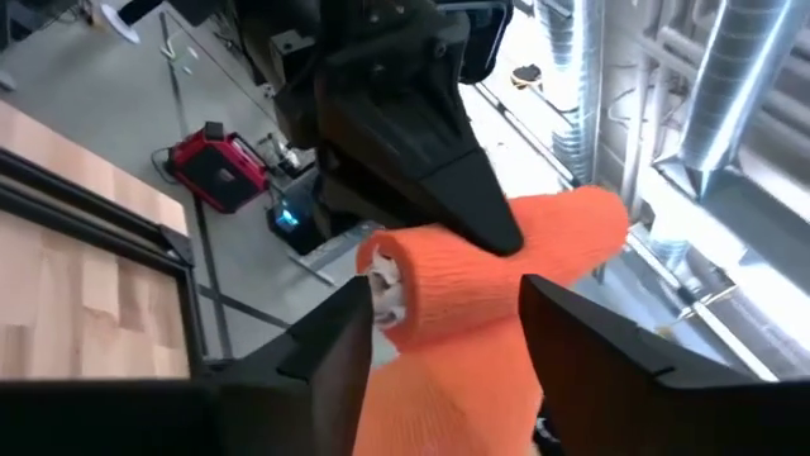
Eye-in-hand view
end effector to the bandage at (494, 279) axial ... 1.4 centimeters.
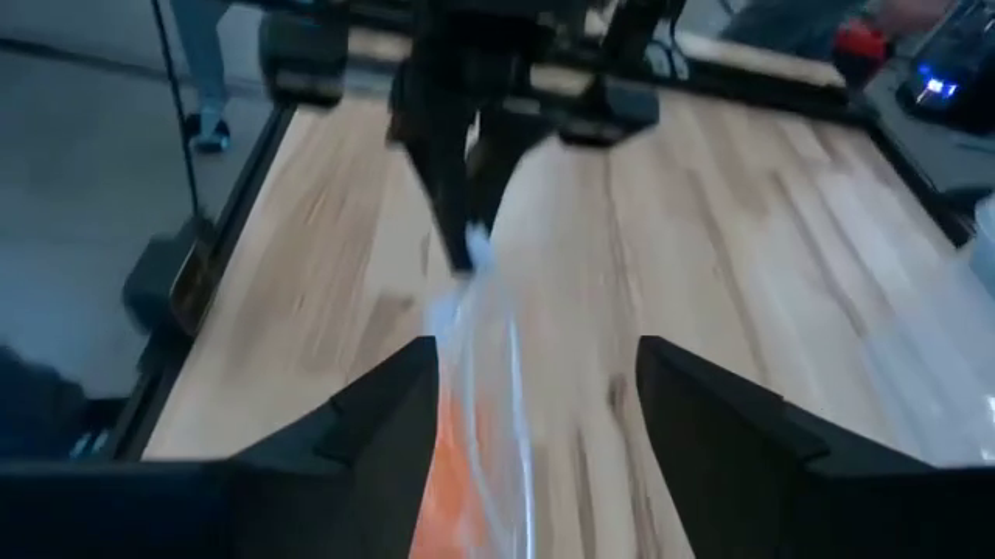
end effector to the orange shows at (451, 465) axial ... 14.7 centimeters.
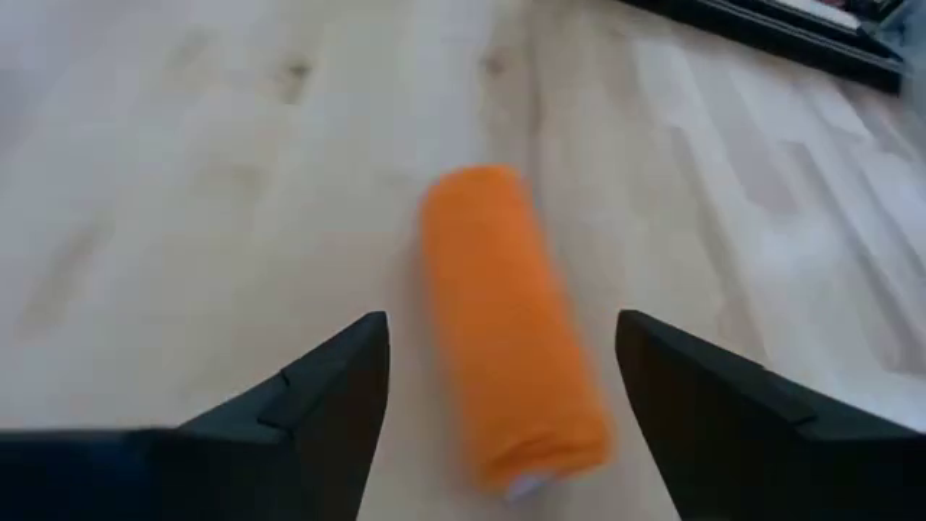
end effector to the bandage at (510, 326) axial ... 3.0 centimeters.
